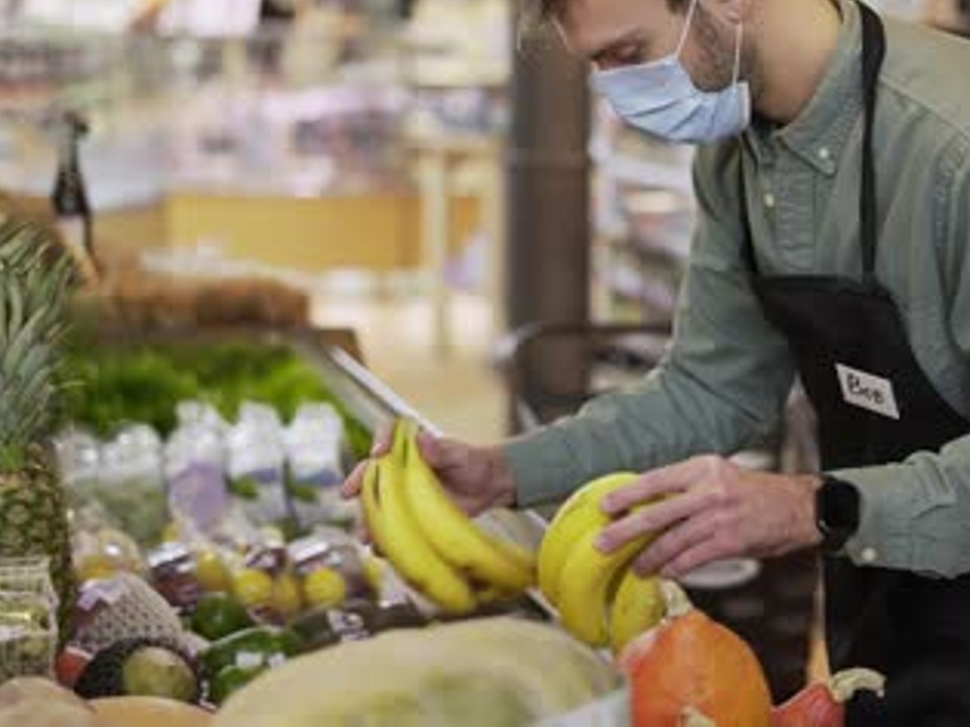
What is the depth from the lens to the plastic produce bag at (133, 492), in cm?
409.4
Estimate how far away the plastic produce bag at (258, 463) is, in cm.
421.5
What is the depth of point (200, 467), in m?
4.18
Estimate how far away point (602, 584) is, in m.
2.52
